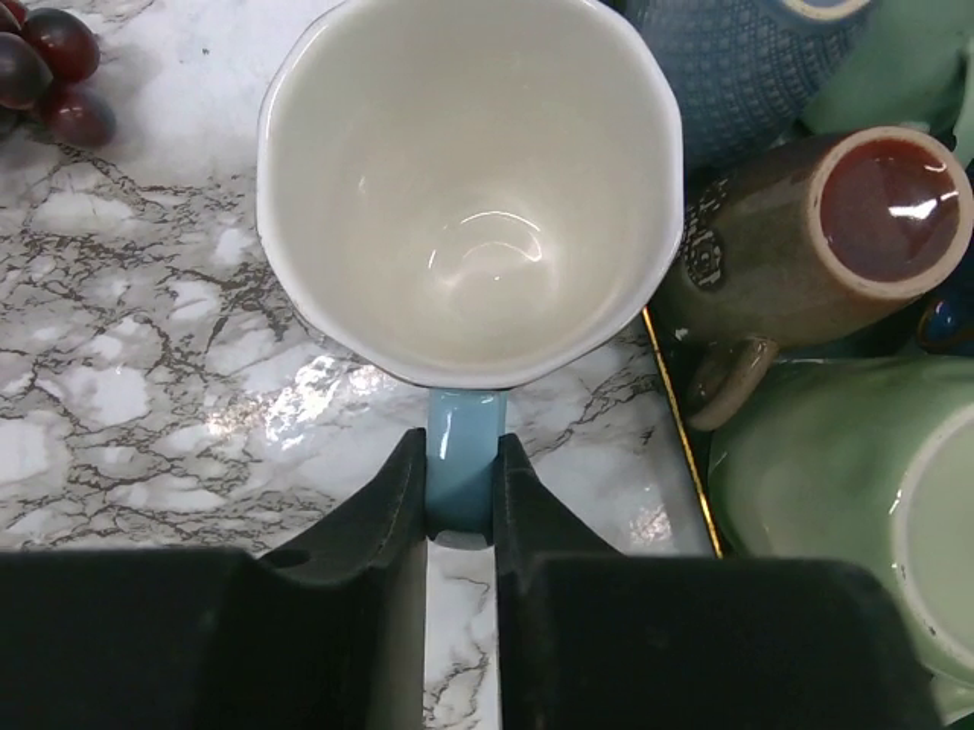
Q: As the wrist camera sees it, which direction, left or right, brings the gripper toward contact with the pale green mug at column 843, row 463? Format: JSON
A: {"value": "right"}
Q: If the pale green mug at column 843, row 463 and the light blue mug at column 472, row 163 were packed into a tray keeping their left-to-right order from the photo, which end would the pale green mug at column 843, row 463 go in, right or left? Format: JSON
A: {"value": "right"}
Q: Splitting the picture with one vertical line so the handle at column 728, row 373 and the light blue mug at column 472, row 163 land on different sides, which side gets the handle: left or right? Format: JSON
A: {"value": "right"}
Q: Where would you grab the handle, its left or right side, to pull it in toward the middle of the image? Format: JSON
A: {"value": "left"}
